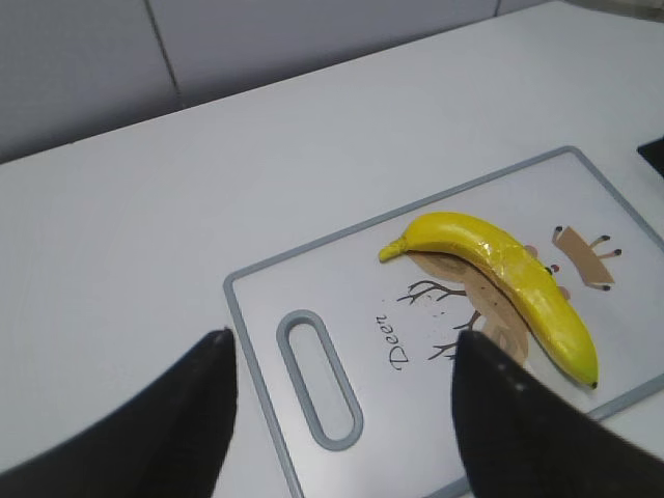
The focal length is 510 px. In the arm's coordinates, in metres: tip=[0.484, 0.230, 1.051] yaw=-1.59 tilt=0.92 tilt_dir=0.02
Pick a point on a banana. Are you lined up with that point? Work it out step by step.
Banana: pixel (458, 233)
Spot straight below the gripper: (360, 496)
Offset right in the image ≈ 0.085 m
Offset up in the image ≈ 0.189 m
Image right, in the arm's axes = (cos(yaw), sin(yaw)) = (cos(-1.59), sin(-1.59)) = (-0.019, -1.000)
Image up, in the arm's axes = (-sin(yaw), cos(yaw)) = (1.000, -0.019)
Move = offset right × image right + offset up × image up = 0.085 × (-0.019, -1.000) + 0.189 × (1.000, -0.019) = (0.187, -0.089) m
New position = tip + move = (0.484, 0.230) + (0.187, -0.089) = (0.671, 0.141) m
Distance to move = √(0.187² + (-0.089)²) = 0.207 m
Lined up (within 0.02 m)? 0.207 ≥ 0.02, so no
